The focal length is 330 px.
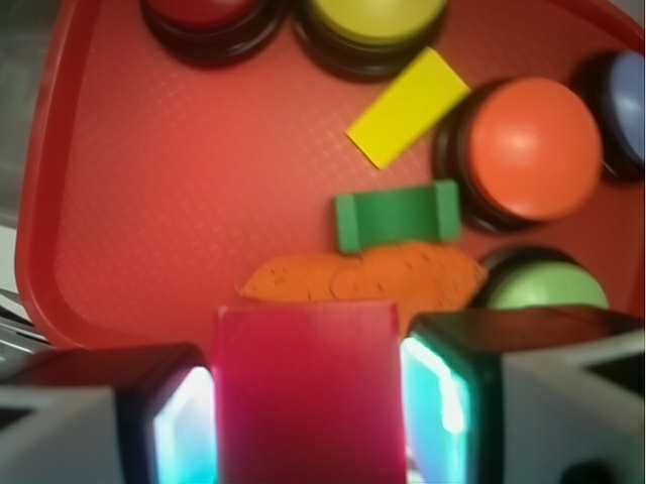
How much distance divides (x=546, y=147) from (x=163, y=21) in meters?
0.20

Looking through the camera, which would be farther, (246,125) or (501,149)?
(246,125)

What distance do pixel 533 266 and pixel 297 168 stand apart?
136 millimetres

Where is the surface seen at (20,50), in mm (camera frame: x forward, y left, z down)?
(199, 194, -133)

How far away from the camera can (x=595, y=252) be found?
0.628ft

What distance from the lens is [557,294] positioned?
16.0cm

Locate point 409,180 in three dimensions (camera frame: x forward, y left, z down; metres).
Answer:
(0.188, -0.058, -0.037)

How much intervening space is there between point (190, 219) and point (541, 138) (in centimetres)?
18.9

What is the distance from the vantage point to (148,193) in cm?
19.5

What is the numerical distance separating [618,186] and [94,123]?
322mm

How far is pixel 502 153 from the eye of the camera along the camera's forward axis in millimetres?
155

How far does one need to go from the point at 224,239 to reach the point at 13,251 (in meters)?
0.15

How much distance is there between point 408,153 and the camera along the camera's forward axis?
0.19 meters

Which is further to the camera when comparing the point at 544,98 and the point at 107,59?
the point at 107,59

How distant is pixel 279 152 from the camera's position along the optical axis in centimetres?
18.9

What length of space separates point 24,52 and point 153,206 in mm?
147

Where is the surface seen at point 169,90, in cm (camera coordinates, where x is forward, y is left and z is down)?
(18.8, 8.0, -9.1)

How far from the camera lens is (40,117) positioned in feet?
0.58

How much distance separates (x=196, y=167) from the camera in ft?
0.63

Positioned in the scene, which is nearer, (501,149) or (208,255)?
(501,149)

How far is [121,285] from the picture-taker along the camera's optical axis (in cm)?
20.1
